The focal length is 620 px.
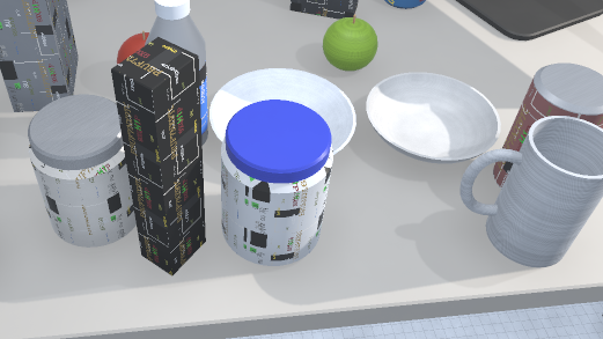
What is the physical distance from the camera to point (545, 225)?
0.517 metres

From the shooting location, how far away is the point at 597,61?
2.542 ft

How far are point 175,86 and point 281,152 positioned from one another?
10.4 centimetres

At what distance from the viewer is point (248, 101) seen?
26.04 inches

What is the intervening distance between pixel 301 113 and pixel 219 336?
7.59 inches

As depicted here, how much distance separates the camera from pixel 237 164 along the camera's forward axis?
45.6 cm

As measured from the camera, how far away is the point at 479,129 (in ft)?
2.145

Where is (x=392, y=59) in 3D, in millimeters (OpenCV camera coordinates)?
(108, -131, 747)

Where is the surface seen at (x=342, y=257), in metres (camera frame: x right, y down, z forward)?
(0.034, 0.076, 0.544)

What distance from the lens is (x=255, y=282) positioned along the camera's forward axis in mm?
518

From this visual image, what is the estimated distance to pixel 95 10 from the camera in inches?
30.38

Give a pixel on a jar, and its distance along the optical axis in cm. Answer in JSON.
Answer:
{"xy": [274, 181], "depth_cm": 45.1}

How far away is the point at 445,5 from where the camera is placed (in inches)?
33.06

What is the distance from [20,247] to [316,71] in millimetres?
377
